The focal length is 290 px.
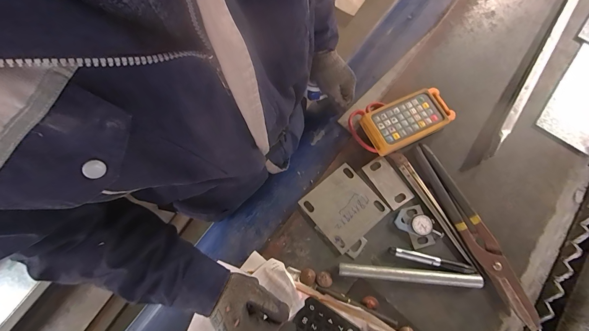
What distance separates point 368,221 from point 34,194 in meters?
0.469

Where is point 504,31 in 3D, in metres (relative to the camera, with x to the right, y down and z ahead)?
(0.485, -0.310, 0.664)

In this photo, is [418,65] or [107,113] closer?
[107,113]

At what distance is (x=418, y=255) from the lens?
0.504m

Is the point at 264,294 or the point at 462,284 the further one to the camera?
the point at 462,284

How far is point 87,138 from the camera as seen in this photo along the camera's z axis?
184 mm

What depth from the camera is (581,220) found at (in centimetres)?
53.0

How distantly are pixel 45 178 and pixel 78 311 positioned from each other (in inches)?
56.89

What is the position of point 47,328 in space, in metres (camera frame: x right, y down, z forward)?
(-1.023, 0.677, 1.193)

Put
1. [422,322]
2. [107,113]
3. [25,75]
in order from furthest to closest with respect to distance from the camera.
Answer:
[422,322] → [107,113] → [25,75]

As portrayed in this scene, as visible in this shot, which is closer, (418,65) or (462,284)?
(462,284)

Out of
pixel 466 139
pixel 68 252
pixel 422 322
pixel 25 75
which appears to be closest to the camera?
pixel 25 75

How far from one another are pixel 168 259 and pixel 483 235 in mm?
519

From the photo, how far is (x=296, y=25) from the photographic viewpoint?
0.270 m

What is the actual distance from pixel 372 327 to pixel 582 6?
0.891 metres

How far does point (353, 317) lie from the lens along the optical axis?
0.469 meters

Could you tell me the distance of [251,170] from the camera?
34.4 centimetres

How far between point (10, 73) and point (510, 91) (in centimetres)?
77.0

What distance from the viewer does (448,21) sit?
0.680m

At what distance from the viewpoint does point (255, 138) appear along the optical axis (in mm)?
289

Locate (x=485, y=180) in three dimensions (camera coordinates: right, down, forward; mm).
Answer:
(373, 30, 560)

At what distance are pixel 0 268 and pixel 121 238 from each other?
1366 mm

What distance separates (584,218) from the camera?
1.739 ft
